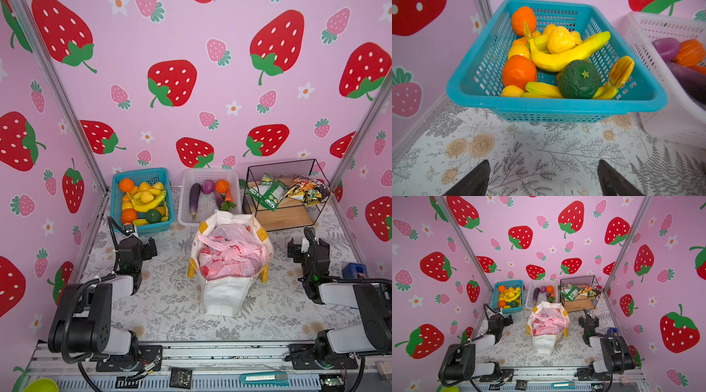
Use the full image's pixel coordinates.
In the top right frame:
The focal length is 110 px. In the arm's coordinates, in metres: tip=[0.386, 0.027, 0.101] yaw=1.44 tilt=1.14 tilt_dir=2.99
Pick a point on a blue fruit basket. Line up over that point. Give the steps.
Blue fruit basket: at (561, 105)
Where the gripper would land: (541, 179)
Offset right in the image: about 0.020 m
Offset up in the image: about 0.050 m
Image right, in the arm's axes = (cos(yaw), sin(yaw)) = (cos(1.44), sin(1.44)) = (0.130, 0.991)
Image up, in the arm's axes = (-sin(yaw), cos(yaw)) = (-0.991, 0.130)
Move = offset right * image right + offset up * image up = 0.020 * (0.130, 0.991) + 0.050 * (-0.991, 0.130) = (-0.047, 0.026) m
Goal = tip + move = (0.386, 0.027) + (-0.047, 0.026) = (0.339, 0.053) m
Distance to move = sqrt((-0.047)^2 + 0.026^2) = 0.054 m
Already lined up (within 0.02 m)? 0.054 >= 0.02, so no
